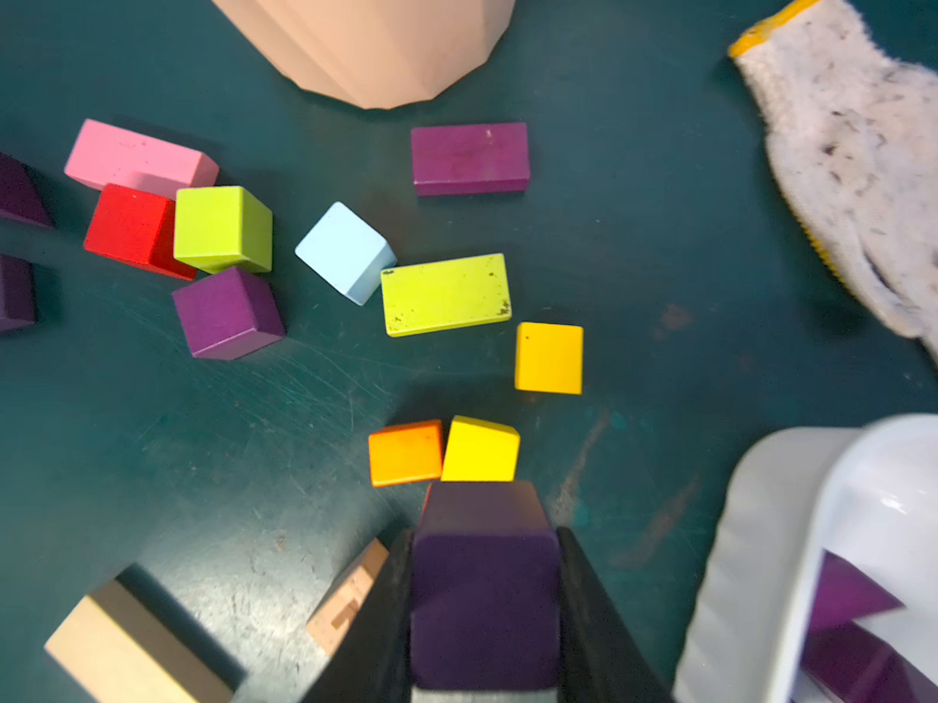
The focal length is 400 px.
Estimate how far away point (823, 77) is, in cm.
21.6
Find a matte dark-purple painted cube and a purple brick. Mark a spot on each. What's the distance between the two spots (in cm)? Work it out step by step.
Matte dark-purple painted cube: pixel (225, 306), depth ≈ 17.1 cm
Purple brick: pixel (465, 157), depth ≈ 19.8 cm
Gap across the image ≈ 12.5 cm
Depth gap = 19.8 - 17.1 = 2.7 cm
Distance = √(gap across the image² + depth gap²) = √(12.5² + 2.7²) = 12.8 cm
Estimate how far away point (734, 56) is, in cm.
21.8
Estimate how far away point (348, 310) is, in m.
0.201
